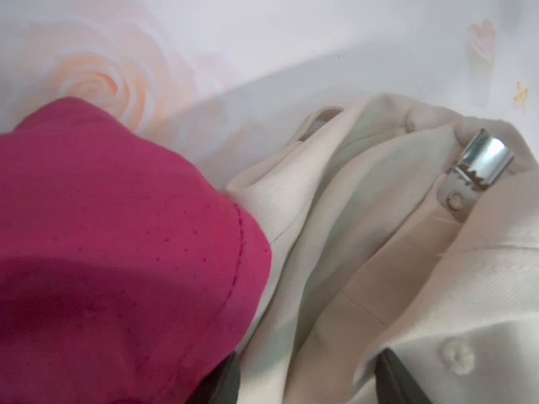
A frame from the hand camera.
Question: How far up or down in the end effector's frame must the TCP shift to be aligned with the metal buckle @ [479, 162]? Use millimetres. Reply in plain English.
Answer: The up/down offset of the metal buckle @ [479, 162] from the tool axis, in the gripper frame, is 52 mm up.

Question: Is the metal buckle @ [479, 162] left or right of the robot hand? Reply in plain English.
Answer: To center on the metal buckle @ [479, 162], the arm must translate right.

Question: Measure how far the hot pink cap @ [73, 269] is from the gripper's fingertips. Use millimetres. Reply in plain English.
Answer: The hot pink cap @ [73, 269] sits 74 mm from the gripper's fingertips.

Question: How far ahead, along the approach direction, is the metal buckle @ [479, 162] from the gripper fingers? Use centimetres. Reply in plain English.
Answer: Along the tool axis, the metal buckle @ [479, 162] sits beyond the tool tip by 5.0 cm.

